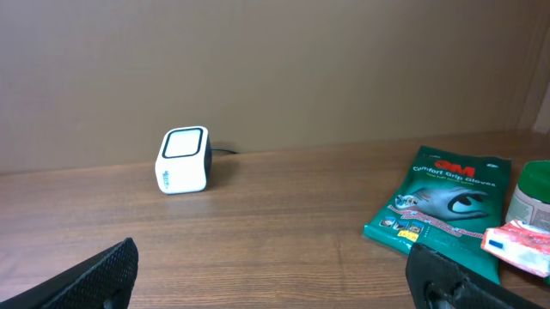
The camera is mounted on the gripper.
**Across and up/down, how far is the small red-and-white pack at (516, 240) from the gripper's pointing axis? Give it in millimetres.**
245 millimetres to the right, then 124 millimetres down

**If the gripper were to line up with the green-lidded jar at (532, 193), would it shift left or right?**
right

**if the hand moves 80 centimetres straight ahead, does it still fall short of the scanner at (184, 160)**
nope

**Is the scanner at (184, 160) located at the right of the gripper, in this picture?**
nope

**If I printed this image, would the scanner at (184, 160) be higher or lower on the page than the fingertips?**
higher

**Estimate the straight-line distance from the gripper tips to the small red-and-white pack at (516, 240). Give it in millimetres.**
311 millimetres

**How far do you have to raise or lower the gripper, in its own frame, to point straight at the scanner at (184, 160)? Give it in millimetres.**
146 millimetres down

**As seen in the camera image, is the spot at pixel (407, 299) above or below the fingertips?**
below

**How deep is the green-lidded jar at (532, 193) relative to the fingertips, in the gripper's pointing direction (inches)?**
7.7 inches

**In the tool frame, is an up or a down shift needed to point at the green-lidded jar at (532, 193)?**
down

